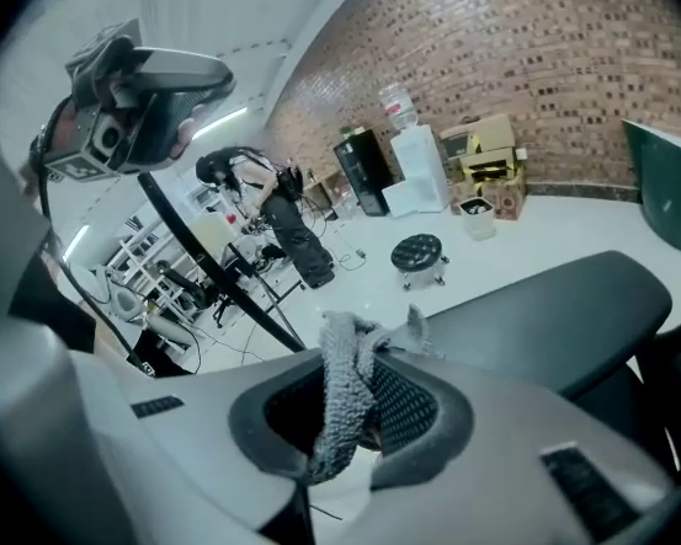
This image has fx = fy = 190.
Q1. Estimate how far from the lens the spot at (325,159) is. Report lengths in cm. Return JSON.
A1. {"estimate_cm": 288.2}

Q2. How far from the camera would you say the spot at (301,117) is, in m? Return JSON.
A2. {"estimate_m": 2.509}

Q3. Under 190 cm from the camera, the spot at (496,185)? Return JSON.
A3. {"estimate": true}

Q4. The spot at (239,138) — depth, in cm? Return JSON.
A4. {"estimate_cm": 331.6}

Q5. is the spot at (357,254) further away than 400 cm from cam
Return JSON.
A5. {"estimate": false}

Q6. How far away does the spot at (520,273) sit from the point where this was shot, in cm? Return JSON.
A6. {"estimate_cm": 79.7}

